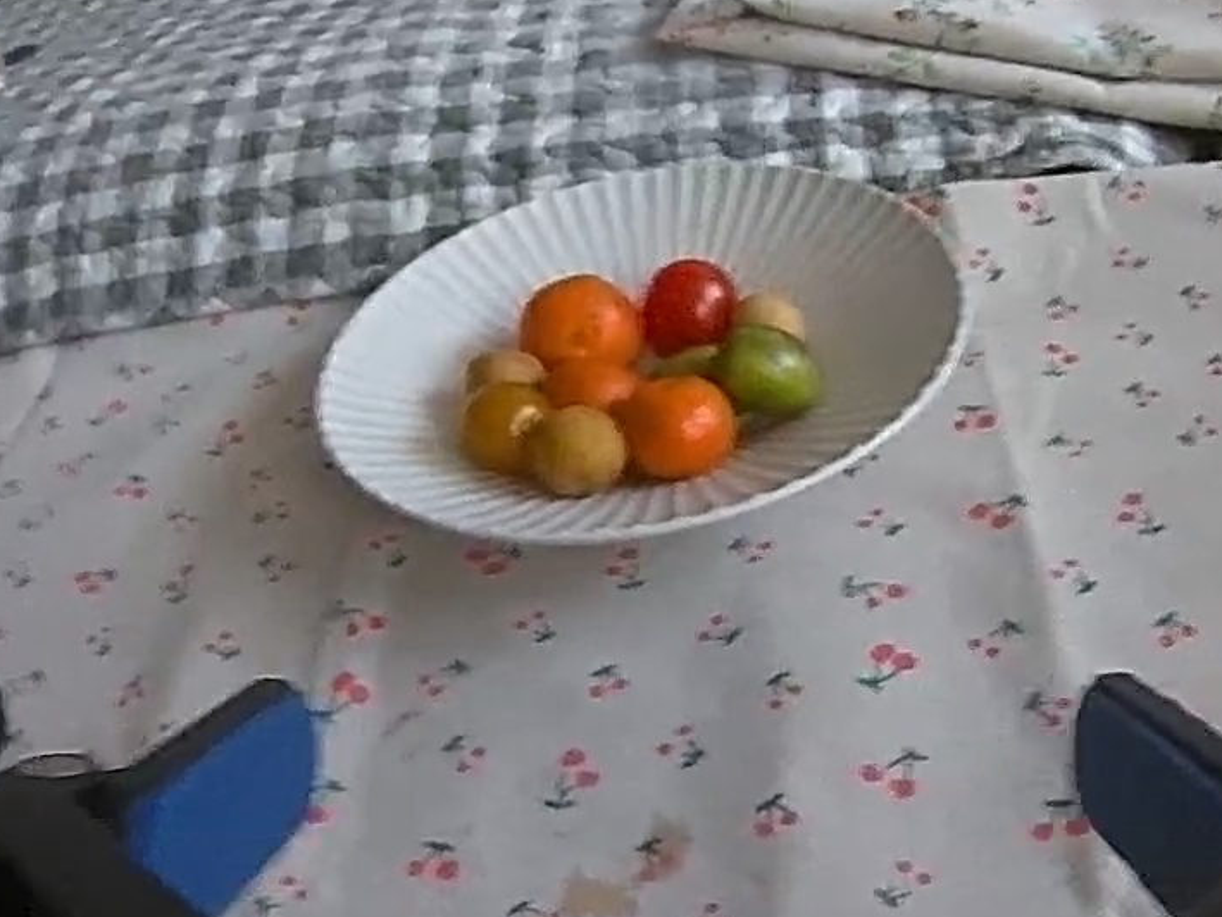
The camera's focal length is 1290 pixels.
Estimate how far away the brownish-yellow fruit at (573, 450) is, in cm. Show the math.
Actual size ≈ 3.2 cm
Edges: (523, 450), (628, 450)
Size in the image = 628 - 523 = 105 px
Distance = focal length * actual size / size in the image = 1290 * 3.2 / 105 = 39.3 cm
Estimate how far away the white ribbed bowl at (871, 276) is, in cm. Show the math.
Actual size ≈ 21.3 cm
Edges: (319, 427), (961, 281)
Size in the image = sqrt((961 - 319)^2 + (427 - 281)^2) = 658 px
Distance = focal length * actual size / size in the image = 1290 * 21.3 / 658 = 41.8 cm
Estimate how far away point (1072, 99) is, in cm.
51.2
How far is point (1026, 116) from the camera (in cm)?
51.3
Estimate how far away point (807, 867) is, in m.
0.29
